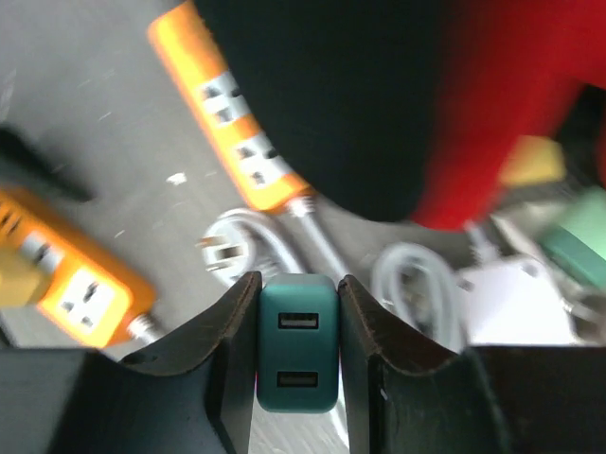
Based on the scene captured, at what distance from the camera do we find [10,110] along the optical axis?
1.128 feet

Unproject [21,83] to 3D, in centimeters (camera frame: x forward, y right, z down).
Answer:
(34.3, -23.6, -12.0)

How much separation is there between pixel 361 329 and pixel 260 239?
0.204m

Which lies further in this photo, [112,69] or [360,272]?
[112,69]

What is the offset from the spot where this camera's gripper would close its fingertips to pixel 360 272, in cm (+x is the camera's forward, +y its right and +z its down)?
(12.7, 4.0, 1.1)

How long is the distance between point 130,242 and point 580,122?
31.4 cm

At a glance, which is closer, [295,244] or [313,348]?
[313,348]

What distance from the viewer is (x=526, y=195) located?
0.255 meters

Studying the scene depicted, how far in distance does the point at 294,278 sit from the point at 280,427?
0.194 meters

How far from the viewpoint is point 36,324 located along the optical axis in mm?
325

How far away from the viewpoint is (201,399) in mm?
62

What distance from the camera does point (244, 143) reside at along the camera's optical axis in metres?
0.266

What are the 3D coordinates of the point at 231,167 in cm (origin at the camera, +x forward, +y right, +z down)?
(27.0, -4.7, -3.9)

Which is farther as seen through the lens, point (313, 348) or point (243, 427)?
point (313, 348)

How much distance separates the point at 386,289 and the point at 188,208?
0.508 feet

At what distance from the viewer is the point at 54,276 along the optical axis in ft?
0.948

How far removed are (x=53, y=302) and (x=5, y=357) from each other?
0.301 meters

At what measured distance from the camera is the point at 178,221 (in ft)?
1.004

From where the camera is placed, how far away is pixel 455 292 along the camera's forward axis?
0.236m

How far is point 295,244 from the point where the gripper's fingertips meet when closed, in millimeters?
138

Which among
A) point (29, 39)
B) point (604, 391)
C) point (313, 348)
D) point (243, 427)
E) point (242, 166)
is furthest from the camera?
point (29, 39)

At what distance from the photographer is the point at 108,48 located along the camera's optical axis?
0.328m

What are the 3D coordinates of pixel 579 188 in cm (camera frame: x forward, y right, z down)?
(24.1, 16.5, -2.3)

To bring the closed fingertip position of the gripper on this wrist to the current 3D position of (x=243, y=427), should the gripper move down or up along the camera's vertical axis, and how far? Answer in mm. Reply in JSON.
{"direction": "down", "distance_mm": 29}

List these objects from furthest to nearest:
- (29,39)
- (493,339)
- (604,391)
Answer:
(29,39)
(493,339)
(604,391)

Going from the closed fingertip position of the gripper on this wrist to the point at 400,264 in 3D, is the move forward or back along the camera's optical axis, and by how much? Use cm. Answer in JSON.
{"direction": "forward", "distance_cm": 10.5}

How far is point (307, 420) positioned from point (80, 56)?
1.091 feet
